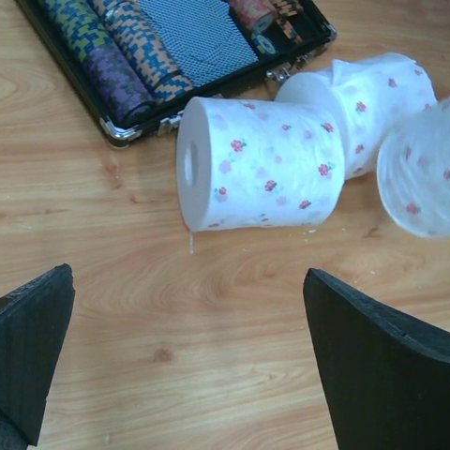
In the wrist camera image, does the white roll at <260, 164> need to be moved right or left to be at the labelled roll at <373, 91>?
right
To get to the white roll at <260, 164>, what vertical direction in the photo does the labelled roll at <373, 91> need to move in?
down
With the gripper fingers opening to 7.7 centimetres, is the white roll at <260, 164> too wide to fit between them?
yes
